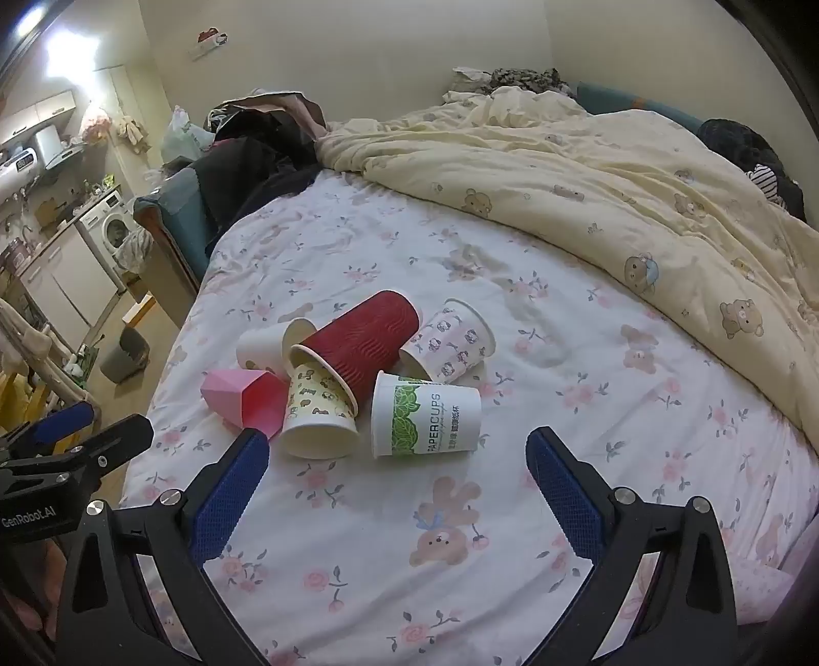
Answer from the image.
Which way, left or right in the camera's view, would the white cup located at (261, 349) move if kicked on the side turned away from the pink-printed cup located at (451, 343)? right
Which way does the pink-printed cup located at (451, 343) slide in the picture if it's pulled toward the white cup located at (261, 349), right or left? left
